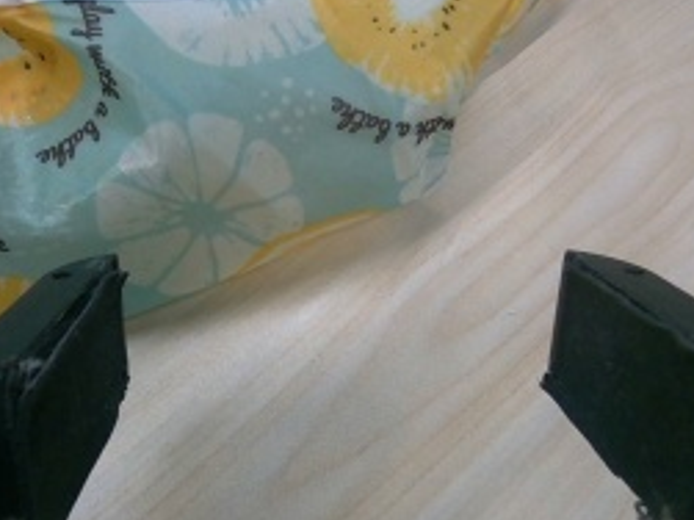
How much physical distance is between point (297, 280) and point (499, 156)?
6.9 cm

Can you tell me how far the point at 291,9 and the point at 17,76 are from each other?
0.185 ft

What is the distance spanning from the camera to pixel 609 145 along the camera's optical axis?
176 mm

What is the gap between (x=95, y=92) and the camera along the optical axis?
4.31 inches

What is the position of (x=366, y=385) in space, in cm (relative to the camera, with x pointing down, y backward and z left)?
(2.8, -13.3, -0.4)

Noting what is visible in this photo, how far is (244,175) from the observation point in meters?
0.119

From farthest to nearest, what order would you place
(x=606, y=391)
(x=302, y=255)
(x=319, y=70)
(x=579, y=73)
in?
(x=579, y=73), (x=302, y=255), (x=319, y=70), (x=606, y=391)

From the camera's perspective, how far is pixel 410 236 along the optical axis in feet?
0.504

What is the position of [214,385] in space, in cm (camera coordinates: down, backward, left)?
(2.7, -12.9, 2.9)

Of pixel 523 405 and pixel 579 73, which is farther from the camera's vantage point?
pixel 579 73

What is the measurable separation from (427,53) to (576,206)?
0.066 meters

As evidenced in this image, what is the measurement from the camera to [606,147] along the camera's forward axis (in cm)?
17.6

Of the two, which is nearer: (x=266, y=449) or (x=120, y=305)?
(x=120, y=305)

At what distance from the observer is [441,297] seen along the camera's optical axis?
0.480ft

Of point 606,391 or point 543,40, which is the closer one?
point 606,391

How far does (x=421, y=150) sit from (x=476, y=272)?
0.121 ft

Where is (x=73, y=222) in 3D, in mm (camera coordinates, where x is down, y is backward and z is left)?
(-7, -110, 52)

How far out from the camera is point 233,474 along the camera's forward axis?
12.1 cm

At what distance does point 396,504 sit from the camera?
122 millimetres

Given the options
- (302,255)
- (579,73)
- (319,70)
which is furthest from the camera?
(579,73)

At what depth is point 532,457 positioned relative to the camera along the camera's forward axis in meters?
0.130
